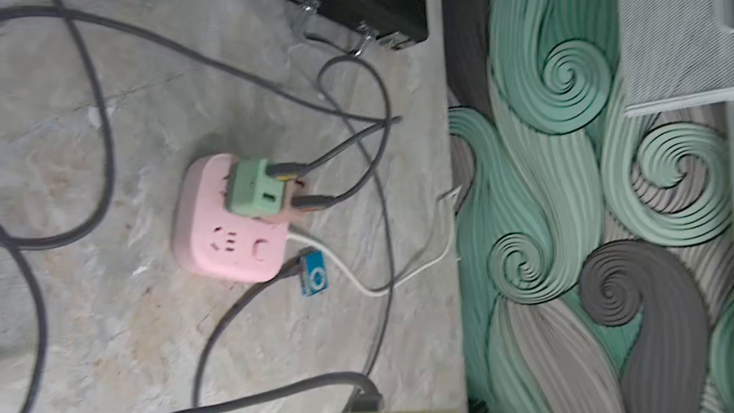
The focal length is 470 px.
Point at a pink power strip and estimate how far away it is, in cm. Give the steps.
Location: (228, 245)
Opposite edges: (178, 208), (288, 226)
Apparent size = sqrt((288 - 178)**2 + (226 - 208)**2) = 111 px
Real size ~ 9.8 cm
Distance = focal length * real size / apparent size = 470 * 9.8 / 111 = 41.5 cm
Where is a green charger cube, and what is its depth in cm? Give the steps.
Location: (256, 192)
Opposite edges: (229, 184), (284, 191)
Apparent size = sqrt((284 - 229)**2 + (191 - 184)**2) = 55 px
Real size ~ 4.6 cm
Distance = focal length * real size / apparent size = 470 * 4.6 / 55 = 39.3 cm
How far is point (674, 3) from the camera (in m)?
0.608
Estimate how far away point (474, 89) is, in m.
0.851
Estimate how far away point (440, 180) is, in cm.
76.5
